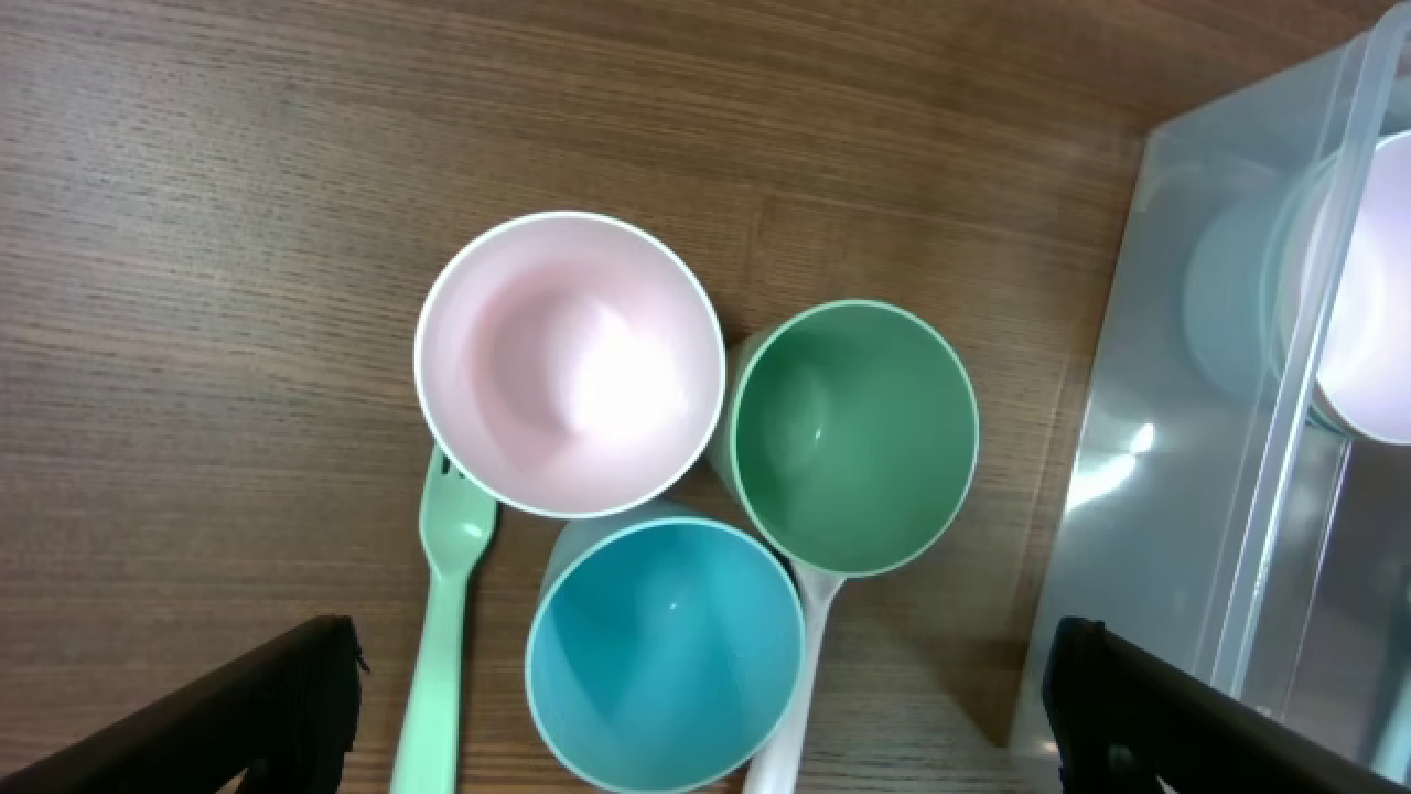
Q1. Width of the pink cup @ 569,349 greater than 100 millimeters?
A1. No

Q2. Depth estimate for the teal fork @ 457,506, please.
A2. 24.7 centimeters

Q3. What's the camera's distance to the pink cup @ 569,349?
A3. 25.6 centimeters

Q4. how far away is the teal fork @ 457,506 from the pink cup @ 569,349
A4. 6.7 centimeters

